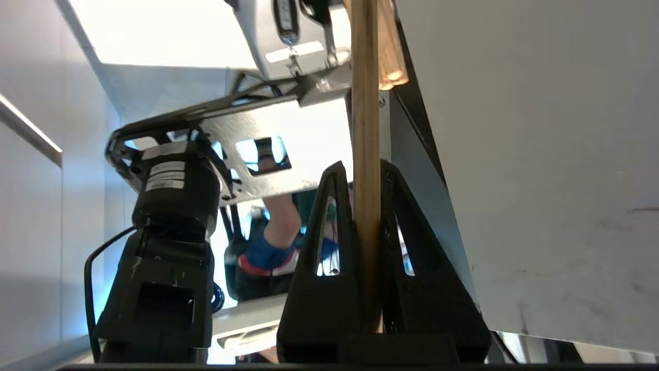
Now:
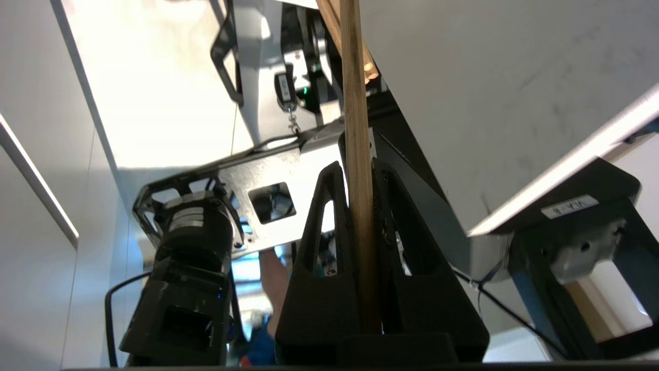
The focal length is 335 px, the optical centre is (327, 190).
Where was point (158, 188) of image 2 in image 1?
[132, 136]
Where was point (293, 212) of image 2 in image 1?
[289, 165]
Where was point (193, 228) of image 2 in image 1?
[172, 190]
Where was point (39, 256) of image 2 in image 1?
[12, 181]
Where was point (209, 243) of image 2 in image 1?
[190, 208]
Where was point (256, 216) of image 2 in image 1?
[246, 168]
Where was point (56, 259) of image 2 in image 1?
[34, 180]
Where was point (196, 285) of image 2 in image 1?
[173, 257]
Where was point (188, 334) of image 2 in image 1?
[165, 312]
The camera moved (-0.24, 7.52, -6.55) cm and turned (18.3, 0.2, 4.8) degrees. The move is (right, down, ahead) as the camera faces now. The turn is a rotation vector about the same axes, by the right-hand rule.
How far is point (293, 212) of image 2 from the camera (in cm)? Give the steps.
Same point in image 1: (289, 165)
Lens distortion: small
Corrected for the turn = (289, 165) rotated by (-18.3, -0.2, -4.8) degrees = (289, 277)
Shift in y = 277 - 212 = 65 px
Pixels from centre = 277 - 190 = 87 px
Depth = (focal length · move down - pixels from centre · move ahead) / shift = (335 · 7.52 - 87 · (-6.55)) / 65 = (2519.2 - (-569.85)) / 65 = 3089.05 / 65 = 47.5 cm
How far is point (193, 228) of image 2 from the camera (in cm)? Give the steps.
Same point in image 1: (172, 190)
Lens distortion: small
Corrected for the turn = (172, 190) rotated by (-18.3, -0.2, -4.8) degrees = (166, 315)
Shift in y = 315 - 228 = 87 px
Pixels from centre = 315 - 190 = 125 px
Depth = (focal length · move down - pixels from centre · move ahead) / shift = (335 · 7.52 - 125 · (-6.55)) / 87 = (2519.2 - (-818.75)) / 87 = 3337.95 / 87 = 38.4 cm
